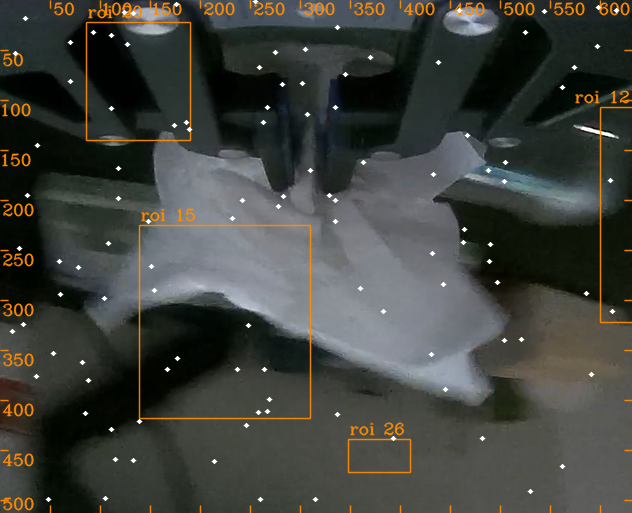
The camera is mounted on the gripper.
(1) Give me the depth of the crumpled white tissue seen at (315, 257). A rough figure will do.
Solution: 6 inches.
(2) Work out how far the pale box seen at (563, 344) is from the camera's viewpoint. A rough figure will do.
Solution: 19 inches.
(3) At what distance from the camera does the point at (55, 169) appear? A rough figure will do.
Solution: 12 inches.
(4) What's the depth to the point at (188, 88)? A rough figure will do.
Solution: 3 inches.
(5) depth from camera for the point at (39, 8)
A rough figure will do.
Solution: 2 inches.
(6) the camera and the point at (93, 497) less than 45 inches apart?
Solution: Yes.
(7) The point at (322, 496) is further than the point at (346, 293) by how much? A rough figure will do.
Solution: 18 inches.
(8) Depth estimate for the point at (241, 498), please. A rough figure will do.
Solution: 22 inches.
